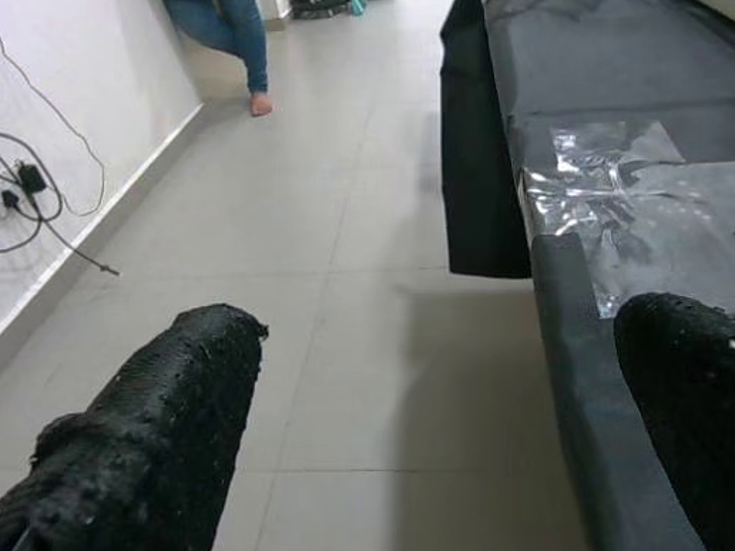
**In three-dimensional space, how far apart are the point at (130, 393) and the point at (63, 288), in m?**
about 1.426 m

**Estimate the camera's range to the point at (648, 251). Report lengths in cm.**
about 19.7 cm

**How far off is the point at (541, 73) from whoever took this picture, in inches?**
about 13.6 in

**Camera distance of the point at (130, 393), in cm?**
about 6.8 cm

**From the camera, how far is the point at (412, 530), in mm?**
about 795 mm

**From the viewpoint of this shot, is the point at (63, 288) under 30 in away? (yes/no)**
no

